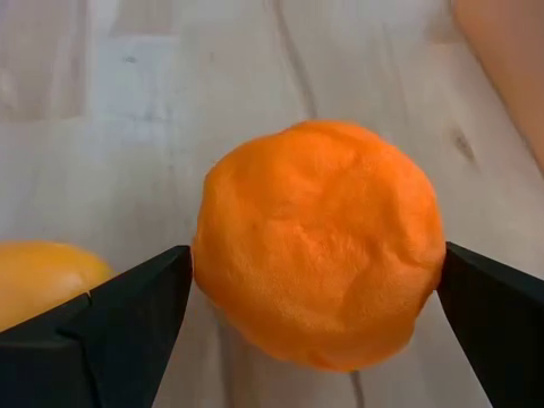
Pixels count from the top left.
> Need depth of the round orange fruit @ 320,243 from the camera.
3.4 in
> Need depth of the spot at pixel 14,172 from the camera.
5.9 in
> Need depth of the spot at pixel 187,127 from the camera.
6.5 in
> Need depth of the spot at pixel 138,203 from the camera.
5.9 in
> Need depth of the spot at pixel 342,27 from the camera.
8.0 in
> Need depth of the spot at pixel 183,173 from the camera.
6.1 in
